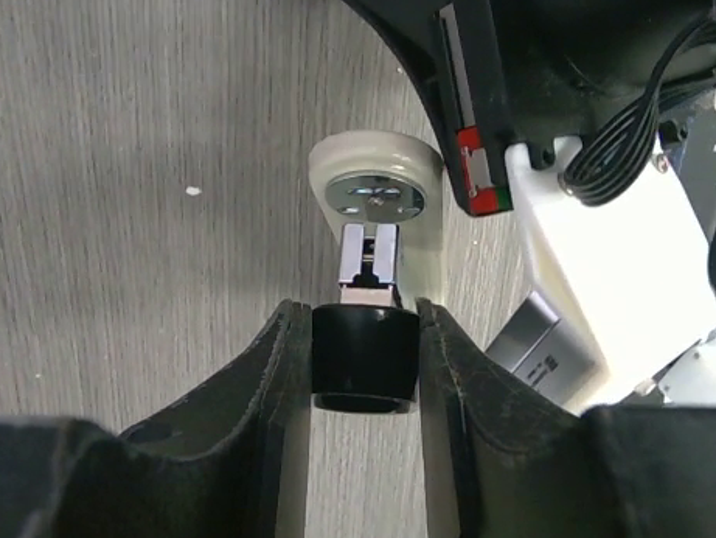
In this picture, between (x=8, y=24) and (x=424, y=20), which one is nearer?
(x=424, y=20)

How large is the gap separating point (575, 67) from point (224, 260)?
0.549ft

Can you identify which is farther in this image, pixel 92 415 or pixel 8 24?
pixel 92 415

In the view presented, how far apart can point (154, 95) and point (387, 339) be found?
0.140 m

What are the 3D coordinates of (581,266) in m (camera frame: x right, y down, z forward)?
(0.049, -0.001, 0.133)

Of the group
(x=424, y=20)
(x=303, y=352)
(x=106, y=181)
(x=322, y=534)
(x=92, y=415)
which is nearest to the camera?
(x=303, y=352)

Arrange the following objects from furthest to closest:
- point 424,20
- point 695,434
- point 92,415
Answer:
point 92,415 > point 424,20 > point 695,434

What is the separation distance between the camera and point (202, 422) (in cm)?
7.7

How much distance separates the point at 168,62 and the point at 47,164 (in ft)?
0.184

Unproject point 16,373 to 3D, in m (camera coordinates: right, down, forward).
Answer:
(-0.134, 0.041, 0.244)

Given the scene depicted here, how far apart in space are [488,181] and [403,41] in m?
0.069

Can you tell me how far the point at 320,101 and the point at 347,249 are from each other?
0.378ft

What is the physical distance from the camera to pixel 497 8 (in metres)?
0.124

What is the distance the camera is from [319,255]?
270 mm

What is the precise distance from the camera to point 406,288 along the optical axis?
0.158 metres

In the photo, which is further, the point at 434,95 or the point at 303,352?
the point at 434,95

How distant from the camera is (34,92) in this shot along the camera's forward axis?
0.680ft

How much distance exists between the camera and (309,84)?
0.238 m

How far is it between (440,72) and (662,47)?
0.049 m

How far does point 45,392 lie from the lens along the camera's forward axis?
251 millimetres

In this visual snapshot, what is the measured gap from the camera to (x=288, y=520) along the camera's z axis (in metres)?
0.091

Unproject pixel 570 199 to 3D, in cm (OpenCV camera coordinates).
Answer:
(4.7, -1.5, 13.3)

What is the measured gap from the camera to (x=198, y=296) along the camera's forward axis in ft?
0.845
